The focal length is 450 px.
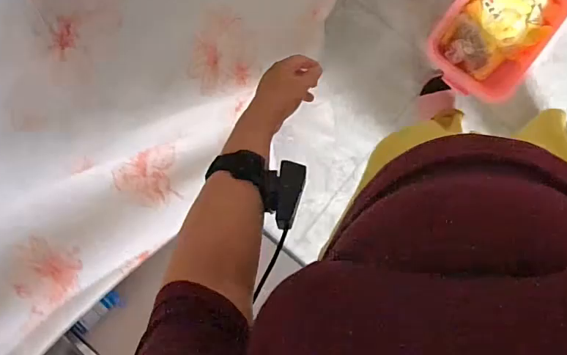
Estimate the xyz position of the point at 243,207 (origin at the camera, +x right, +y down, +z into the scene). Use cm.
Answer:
(-4.0, 2.9, 44.3)

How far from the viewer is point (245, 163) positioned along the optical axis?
1.584 feet

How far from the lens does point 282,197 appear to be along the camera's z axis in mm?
497

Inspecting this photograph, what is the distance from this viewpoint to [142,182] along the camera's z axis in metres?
0.896

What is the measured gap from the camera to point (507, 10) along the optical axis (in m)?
0.967

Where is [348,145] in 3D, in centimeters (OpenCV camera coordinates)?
(20.0, -9.8, 137.6)

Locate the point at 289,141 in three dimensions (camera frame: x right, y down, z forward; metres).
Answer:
(0.019, -0.109, 1.400)

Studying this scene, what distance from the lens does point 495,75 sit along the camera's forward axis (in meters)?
1.086

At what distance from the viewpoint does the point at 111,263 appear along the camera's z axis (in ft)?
2.581

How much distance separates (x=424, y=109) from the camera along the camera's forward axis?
1259 mm

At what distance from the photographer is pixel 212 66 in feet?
2.587

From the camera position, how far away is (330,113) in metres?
1.336
